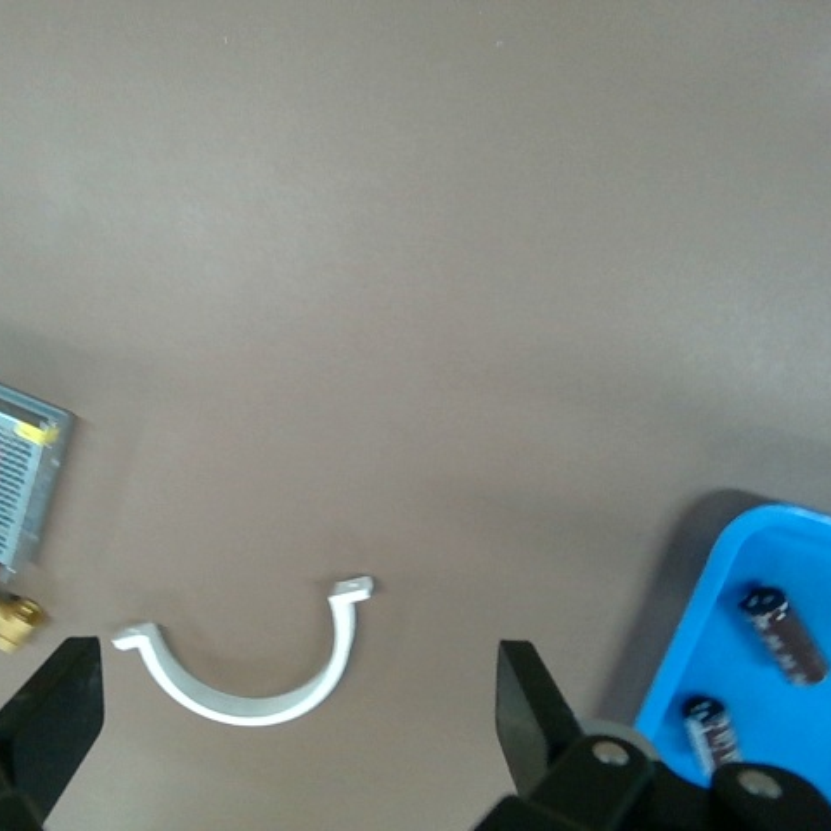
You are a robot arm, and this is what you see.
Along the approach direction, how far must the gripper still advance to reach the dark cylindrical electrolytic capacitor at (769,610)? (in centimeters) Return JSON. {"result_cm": 26.2}
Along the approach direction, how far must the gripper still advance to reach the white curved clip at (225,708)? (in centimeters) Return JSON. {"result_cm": 33.2}
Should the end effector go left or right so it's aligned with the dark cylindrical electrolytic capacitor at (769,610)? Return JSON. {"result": "right"}
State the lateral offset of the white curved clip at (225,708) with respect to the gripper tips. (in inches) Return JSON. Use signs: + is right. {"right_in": -3.1}
